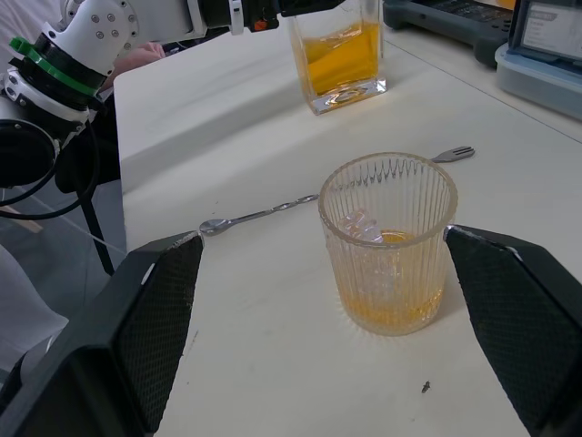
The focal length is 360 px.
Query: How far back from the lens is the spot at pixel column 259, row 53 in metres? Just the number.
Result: 0.554
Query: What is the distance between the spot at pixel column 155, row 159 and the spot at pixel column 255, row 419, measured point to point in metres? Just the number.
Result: 0.311
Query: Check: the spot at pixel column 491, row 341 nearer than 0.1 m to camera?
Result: yes
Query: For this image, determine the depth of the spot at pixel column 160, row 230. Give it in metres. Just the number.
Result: 0.331
